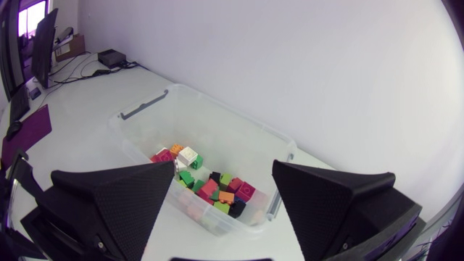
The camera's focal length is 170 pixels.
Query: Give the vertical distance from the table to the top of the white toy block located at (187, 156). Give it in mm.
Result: approximately 55 mm
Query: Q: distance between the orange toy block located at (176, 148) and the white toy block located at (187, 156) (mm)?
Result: approximately 60 mm
